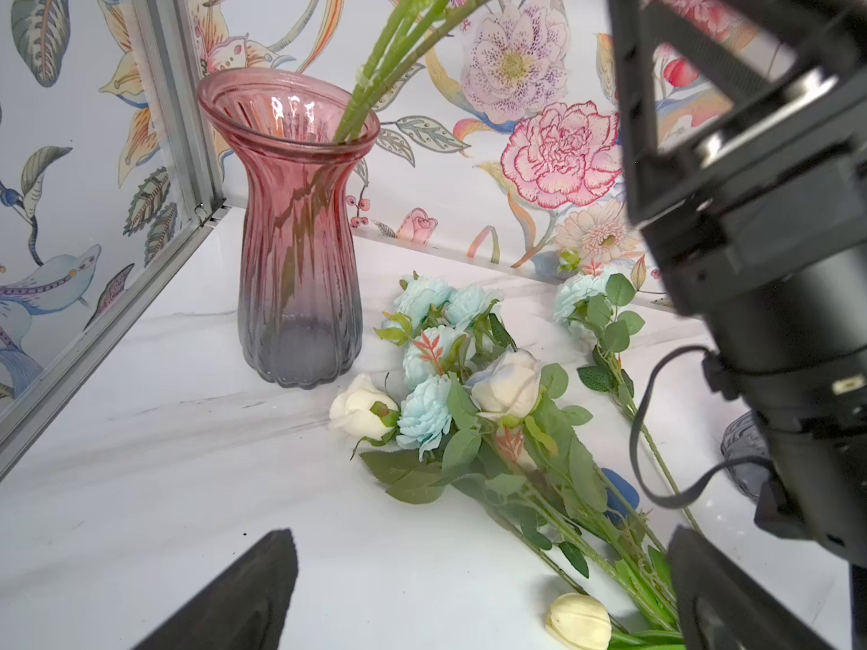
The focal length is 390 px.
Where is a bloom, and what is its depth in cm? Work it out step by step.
Location: (513, 70)
Edge pixels: (468, 59), (563, 65)
Span in pixels = sqrt((563 - 468)**2 + (65 - 59)**2) = 95 px
Real span ~ 10.5 cm
Distance from the camera = focal length * real span / span in pixels = 390 * 10.5 / 95 = 43.1 cm
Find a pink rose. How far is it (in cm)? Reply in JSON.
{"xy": [559, 158], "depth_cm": 49.2}
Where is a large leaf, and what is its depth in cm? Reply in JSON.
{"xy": [48, 153], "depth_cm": 31.3}
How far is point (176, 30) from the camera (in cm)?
38.8
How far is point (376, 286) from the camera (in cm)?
46.2
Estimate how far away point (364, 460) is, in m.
0.313
